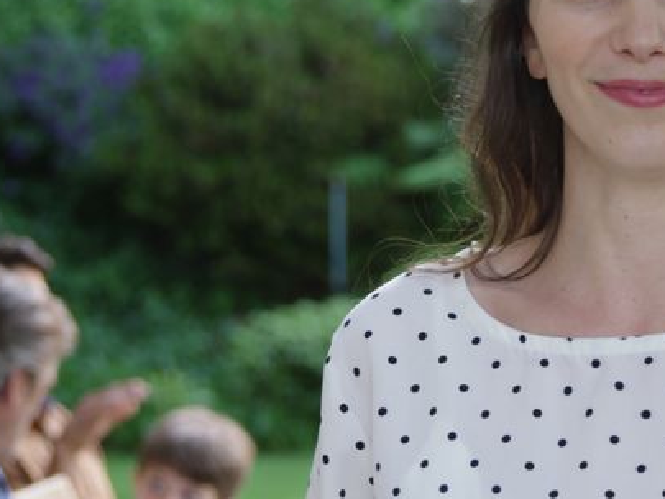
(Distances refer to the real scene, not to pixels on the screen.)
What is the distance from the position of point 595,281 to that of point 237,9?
13513mm

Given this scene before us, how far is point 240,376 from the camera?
1291cm

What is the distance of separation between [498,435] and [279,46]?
13.4 metres

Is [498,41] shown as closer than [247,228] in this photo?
Yes

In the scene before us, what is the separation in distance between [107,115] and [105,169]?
16.7 inches

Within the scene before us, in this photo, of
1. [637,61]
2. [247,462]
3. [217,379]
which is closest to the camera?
[637,61]

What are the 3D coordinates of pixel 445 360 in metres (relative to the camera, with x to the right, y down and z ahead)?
(0.09, 0.09, 1.73)

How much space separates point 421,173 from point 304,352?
1.90 metres

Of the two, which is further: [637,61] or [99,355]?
[99,355]

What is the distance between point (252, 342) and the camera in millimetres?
12915

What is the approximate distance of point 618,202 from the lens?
173 cm

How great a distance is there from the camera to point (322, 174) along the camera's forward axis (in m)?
14.8

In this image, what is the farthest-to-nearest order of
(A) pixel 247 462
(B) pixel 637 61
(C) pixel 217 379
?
(C) pixel 217 379 → (A) pixel 247 462 → (B) pixel 637 61

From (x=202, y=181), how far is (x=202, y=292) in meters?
1.12

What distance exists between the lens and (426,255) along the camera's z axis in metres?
1.95

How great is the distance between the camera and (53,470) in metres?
4.82

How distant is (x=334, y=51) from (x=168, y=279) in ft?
6.91

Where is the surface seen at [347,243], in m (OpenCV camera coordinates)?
(0.10, -0.04, 15.09)

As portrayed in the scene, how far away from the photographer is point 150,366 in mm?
14023

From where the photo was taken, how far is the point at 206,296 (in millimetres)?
15688

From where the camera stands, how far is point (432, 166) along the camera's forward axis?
14.2 m

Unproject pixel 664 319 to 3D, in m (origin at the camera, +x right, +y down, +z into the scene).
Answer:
(0.26, 0.05, 1.71)

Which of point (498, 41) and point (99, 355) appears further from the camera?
point (99, 355)
